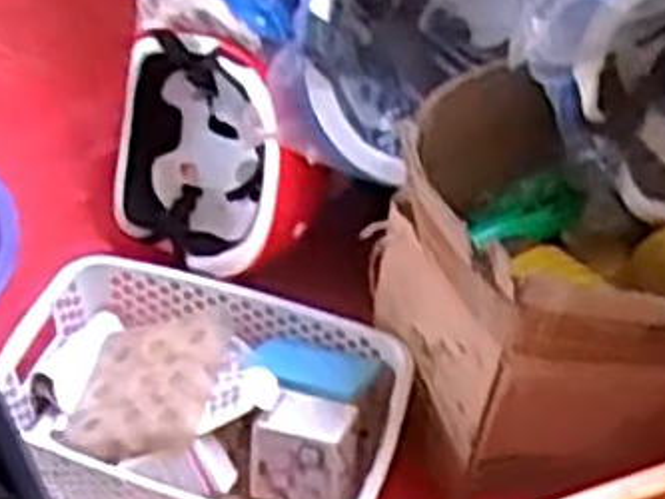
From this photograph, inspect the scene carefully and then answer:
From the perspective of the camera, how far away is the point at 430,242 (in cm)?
87.4

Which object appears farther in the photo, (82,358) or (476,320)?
(82,358)

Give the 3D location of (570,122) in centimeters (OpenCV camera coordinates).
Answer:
(17.2, -9.2, 87.6)

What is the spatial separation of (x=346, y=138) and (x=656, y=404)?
0.319 meters

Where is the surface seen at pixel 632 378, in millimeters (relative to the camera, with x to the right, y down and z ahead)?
(202, 87, 806)

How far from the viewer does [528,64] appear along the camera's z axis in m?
0.837

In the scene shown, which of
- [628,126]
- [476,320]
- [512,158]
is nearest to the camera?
[476,320]

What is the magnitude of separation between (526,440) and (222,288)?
27.5 cm

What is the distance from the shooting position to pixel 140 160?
1179mm

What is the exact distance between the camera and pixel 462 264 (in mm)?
820

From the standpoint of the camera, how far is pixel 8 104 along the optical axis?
1.317m

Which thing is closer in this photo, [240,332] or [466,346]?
[466,346]

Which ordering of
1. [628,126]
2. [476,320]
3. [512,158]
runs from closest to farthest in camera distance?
1. [476,320]
2. [628,126]
3. [512,158]

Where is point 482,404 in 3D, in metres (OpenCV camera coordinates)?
(0.105, 0.109, 0.846)

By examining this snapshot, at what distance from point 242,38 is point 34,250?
0.319 m

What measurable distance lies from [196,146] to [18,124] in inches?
9.87

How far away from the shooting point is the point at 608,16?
2.656ft

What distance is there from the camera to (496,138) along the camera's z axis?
988 millimetres

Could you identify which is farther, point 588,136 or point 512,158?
point 512,158

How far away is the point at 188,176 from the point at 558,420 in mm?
462

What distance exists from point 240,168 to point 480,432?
392 millimetres

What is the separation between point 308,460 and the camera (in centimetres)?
88.8

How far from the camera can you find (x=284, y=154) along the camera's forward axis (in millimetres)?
1112
